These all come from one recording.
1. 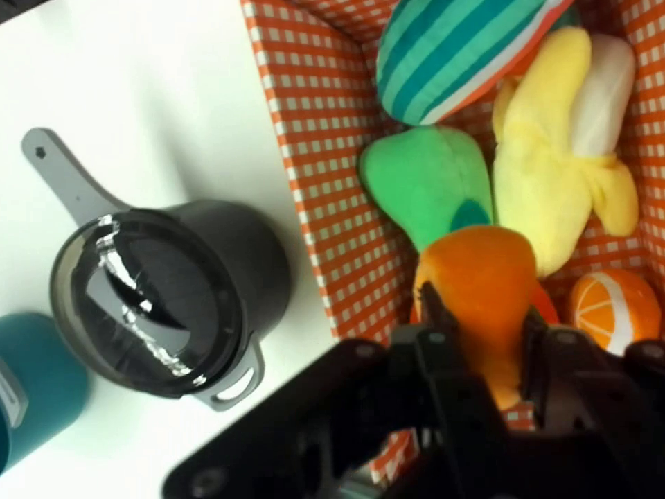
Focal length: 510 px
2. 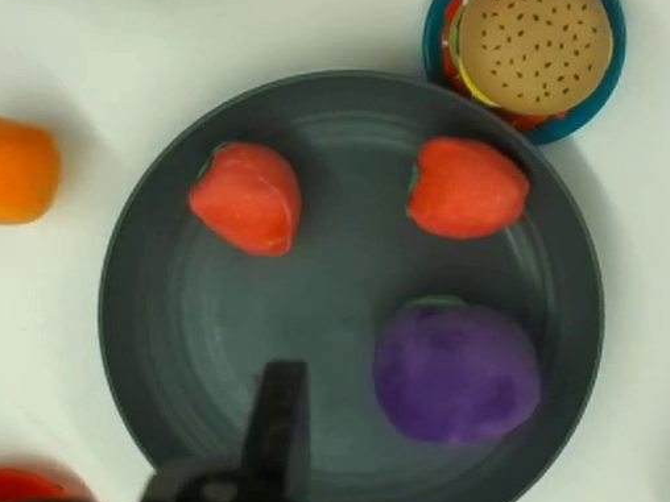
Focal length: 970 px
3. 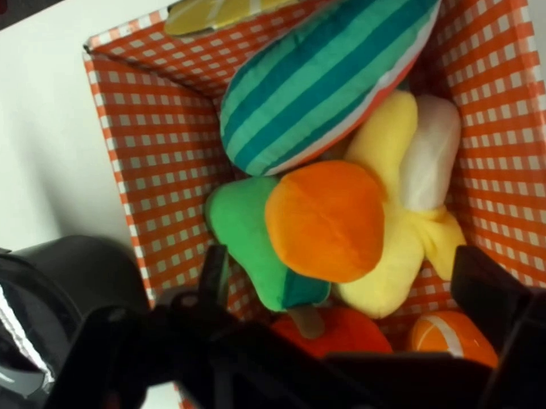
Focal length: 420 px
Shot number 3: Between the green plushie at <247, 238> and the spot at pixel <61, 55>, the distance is 0.208 m.
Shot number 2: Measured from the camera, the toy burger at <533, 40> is 0.424 m away.
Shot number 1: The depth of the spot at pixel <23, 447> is 0.395 m.
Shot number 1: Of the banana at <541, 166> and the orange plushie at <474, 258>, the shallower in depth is the orange plushie.
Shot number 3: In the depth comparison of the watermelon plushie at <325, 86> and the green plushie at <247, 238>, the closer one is the watermelon plushie.
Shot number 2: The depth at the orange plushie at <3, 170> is 0.460 m.
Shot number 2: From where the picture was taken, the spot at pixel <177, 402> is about 0.511 m away.
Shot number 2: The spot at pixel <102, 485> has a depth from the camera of 0.545 m.
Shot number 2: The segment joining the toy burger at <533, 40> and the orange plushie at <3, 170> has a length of 0.251 m.
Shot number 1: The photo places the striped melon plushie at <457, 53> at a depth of 0.193 m.
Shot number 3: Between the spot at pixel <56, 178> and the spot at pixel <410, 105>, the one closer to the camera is the spot at pixel <410, 105>.
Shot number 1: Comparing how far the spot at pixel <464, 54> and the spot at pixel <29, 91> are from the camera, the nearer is the spot at pixel <464, 54>.
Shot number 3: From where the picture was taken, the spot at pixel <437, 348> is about 0.230 m away.
